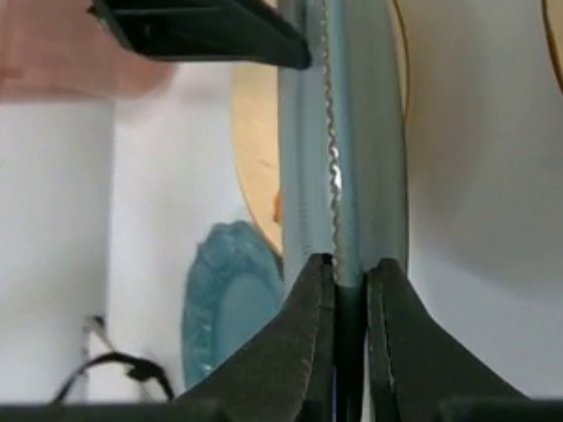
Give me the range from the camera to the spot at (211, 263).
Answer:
577 millimetres
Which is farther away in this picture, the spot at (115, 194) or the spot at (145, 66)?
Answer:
the spot at (115, 194)
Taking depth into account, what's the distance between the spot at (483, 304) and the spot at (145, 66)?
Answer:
440 millimetres
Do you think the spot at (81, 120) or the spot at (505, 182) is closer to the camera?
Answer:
the spot at (505, 182)
